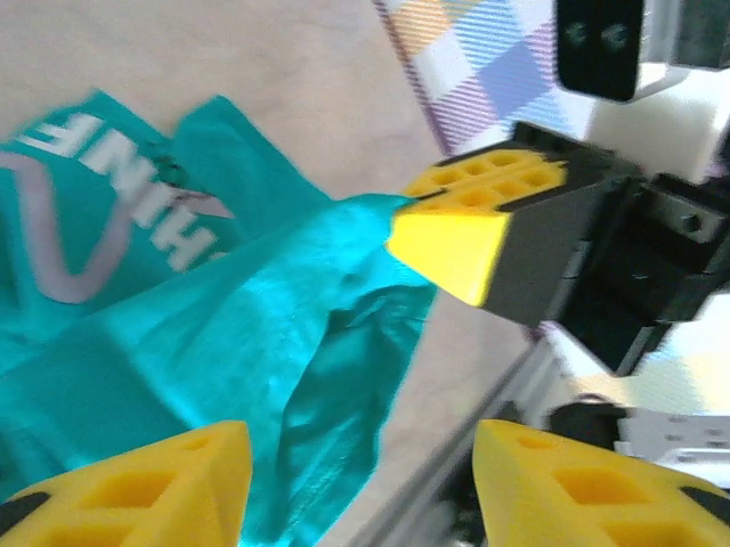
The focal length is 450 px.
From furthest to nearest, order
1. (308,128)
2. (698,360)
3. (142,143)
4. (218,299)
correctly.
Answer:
(698,360)
(308,128)
(142,143)
(218,299)

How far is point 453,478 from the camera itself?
1.473ft

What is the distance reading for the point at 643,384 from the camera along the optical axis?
0.683m

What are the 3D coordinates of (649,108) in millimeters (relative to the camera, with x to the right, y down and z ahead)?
(104, -60, 158)

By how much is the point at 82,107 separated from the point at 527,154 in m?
0.289

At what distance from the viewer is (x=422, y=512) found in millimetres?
407

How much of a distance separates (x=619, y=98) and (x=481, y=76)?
2.066ft

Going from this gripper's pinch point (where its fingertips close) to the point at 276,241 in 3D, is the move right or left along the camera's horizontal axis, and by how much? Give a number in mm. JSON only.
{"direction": "left", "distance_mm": 27}

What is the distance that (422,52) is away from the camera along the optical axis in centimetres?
76.4

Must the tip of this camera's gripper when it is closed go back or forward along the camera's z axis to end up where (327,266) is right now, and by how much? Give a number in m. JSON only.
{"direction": "forward", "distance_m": 0.054}

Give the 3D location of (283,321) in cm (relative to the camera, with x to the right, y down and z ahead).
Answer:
(-2.4, 1.5, 14.4)

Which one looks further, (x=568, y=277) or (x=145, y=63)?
(x=145, y=63)

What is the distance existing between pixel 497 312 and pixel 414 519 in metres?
0.318

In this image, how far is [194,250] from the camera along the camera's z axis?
262 mm

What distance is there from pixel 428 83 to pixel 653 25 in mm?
687

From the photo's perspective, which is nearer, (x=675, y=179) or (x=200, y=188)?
(x=675, y=179)

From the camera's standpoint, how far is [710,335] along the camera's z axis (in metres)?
0.617

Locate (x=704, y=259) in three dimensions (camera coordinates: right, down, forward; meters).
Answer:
(0.109, -0.005, 0.140)

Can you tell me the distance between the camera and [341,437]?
0.616ft

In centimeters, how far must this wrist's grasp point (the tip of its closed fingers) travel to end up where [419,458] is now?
36.8

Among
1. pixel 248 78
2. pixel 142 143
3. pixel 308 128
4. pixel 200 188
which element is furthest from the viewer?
pixel 308 128

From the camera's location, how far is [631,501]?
0.064 m

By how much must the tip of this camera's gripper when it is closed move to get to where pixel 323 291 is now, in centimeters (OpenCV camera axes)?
(-1.2, -3.0, 5.5)

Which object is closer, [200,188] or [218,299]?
[218,299]

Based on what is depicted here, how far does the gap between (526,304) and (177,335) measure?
0.390 ft

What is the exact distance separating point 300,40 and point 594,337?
0.500m

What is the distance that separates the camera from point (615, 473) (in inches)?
2.71
